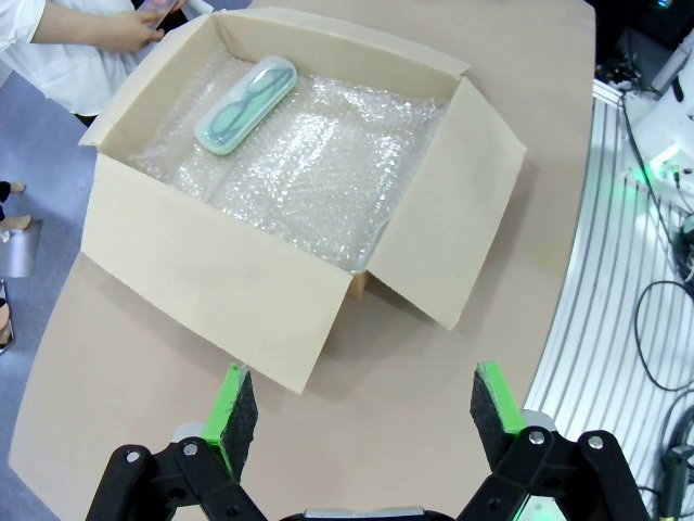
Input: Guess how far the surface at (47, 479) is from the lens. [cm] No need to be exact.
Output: From the viewpoint of this photo, the surface at (47, 479) is 38 cm away.
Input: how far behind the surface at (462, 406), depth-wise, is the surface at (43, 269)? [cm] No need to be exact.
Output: The front-to-back separation from the surface at (462, 406) back to the surface at (43, 269) is 105 cm.
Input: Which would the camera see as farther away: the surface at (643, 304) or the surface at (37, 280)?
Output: In terms of distance to the camera, between the surface at (643, 304) and the surface at (37, 280) the larger belongs to the surface at (37, 280).
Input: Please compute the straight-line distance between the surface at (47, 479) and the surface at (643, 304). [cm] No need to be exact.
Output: The segment joining the surface at (47, 479) and the surface at (643, 304) has a length of 97 cm.
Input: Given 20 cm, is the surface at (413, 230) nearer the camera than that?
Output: no
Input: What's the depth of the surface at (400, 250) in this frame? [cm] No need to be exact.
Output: The camera depth at the surface at (400, 250) is 33 cm.
